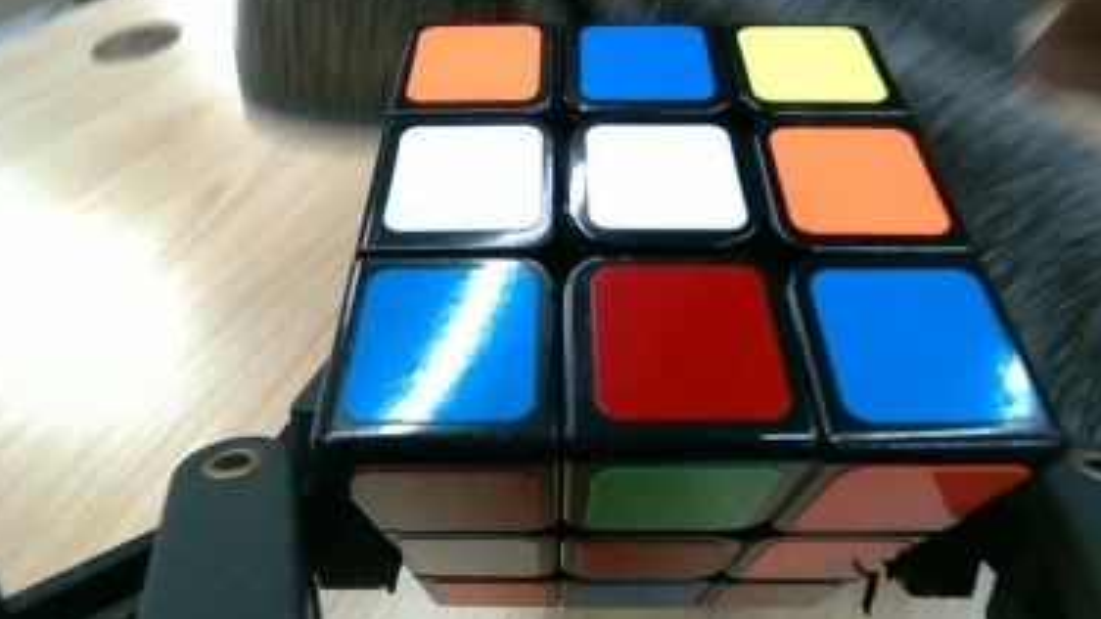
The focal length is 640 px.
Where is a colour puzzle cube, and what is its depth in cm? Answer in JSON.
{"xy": [682, 391], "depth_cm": 5.9}
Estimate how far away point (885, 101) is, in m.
0.080
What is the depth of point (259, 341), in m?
0.205
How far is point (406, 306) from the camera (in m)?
0.064
